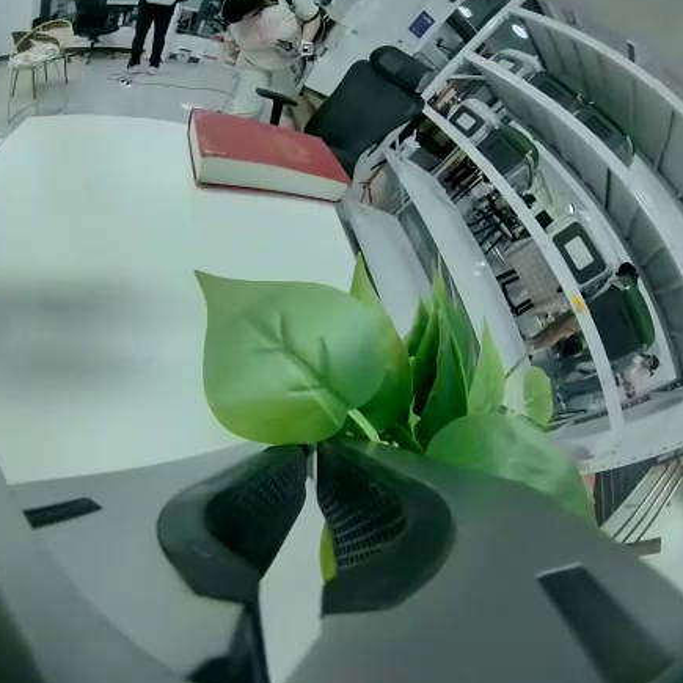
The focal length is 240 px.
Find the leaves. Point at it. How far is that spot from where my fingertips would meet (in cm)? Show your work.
Where the fingertips would meet: at (296, 428), depth ≈ 10.7 cm
Leaves: at (308, 363), depth ≈ 9.2 cm
Ahead = object depth - fingertip depth = 9.2 - 10.7 = -1.5 cm
Right of the fingertips ≈ 0.6 cm
Down from the fingertips ≈ -3.5 cm
Total distance = √(ahead² + right² + down²) = √((-1.5)² + 0.6² + (-3.5)²) = 3.9 cm
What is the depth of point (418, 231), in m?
1.861
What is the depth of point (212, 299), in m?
0.097
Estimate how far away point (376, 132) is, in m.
0.932
